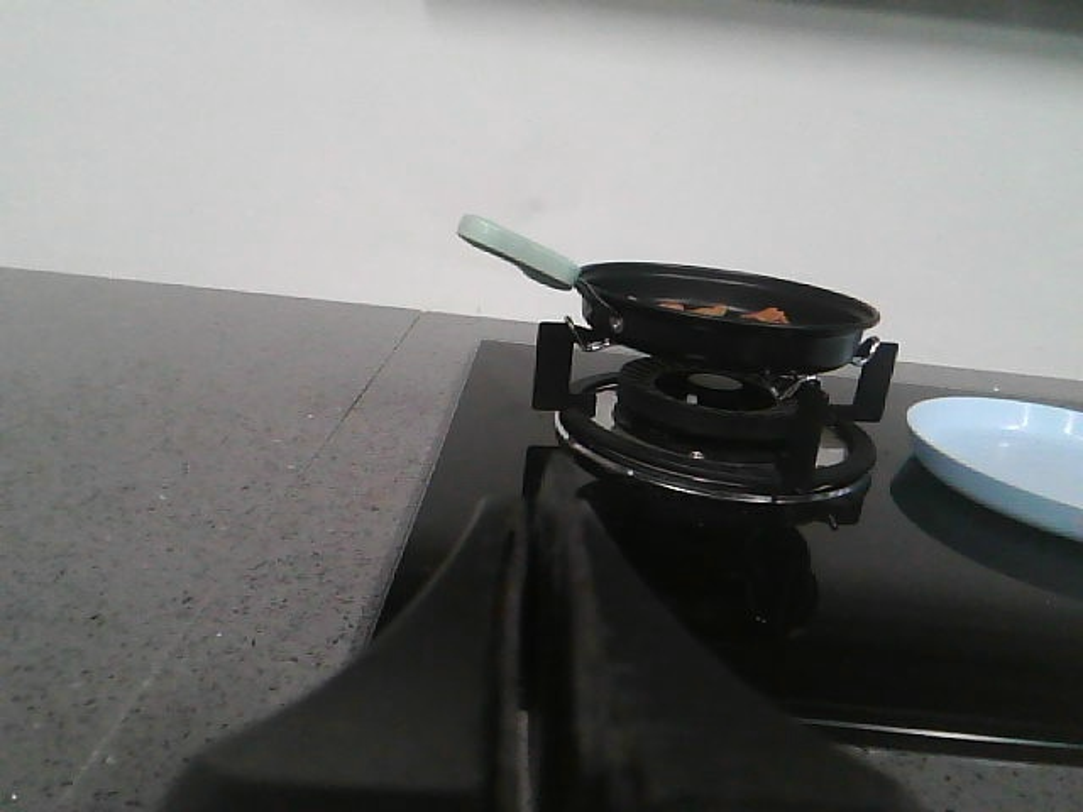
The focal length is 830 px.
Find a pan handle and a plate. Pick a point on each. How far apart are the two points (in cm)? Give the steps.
Pan handle: at (547, 266), depth: about 39.1 cm
Plate: at (1009, 455), depth: about 48.9 cm
Difference in the image plane: about 28.8 cm
Depth difference = 48.9 - 39.1 = 9.8 cm
Total distance = sqrt(difference in the image plane^2 + depth difference^2) = sqrt(28.8^2 + 9.8^2) = 30.4 cm
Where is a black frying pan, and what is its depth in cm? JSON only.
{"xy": [833, 339], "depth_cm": 39.5}
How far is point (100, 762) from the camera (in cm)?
22.0
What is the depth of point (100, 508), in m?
0.35
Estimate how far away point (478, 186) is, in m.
0.72
